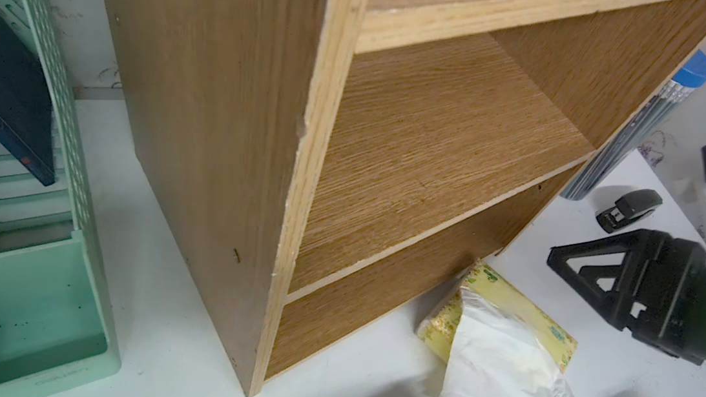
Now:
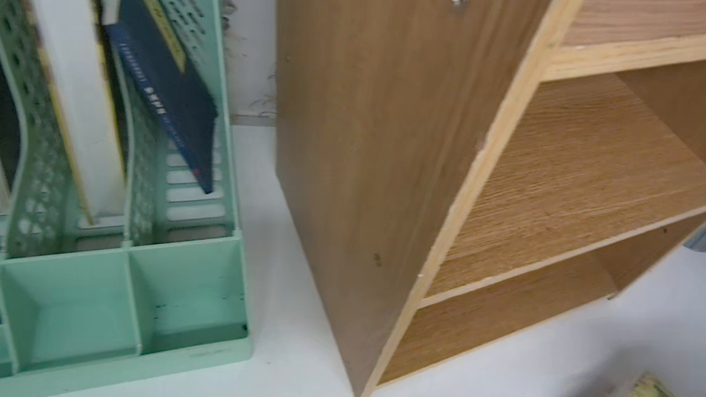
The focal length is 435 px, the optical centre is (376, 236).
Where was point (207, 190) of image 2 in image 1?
[46, 181]
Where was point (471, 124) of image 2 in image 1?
[287, 105]
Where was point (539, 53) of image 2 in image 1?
[341, 20]
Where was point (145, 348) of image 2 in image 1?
out of view
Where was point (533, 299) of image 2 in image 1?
[424, 265]
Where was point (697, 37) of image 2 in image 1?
out of view
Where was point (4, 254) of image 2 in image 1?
out of view
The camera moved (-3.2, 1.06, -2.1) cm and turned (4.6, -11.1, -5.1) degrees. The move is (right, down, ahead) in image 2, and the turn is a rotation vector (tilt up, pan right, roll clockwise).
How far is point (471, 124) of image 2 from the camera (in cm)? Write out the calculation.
Same point in image 1: (287, 105)
Lens distortion: small, but non-square pixels can throw off triangulation
Depth by eye ≈ 15.6 cm
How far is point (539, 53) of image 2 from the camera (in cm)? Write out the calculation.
Same point in image 1: (341, 20)
Lens distortion: small, but non-square pixels can throw off triangulation
Depth by eye ≈ 12.8 cm
